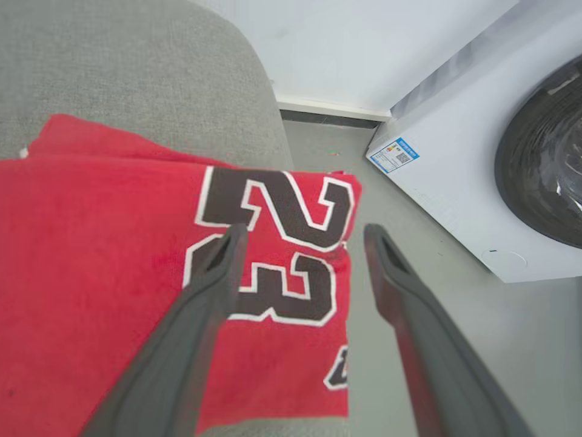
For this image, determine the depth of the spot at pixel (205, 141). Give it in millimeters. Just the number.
216
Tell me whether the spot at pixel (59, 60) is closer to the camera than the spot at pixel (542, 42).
Yes.
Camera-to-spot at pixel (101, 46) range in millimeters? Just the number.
204
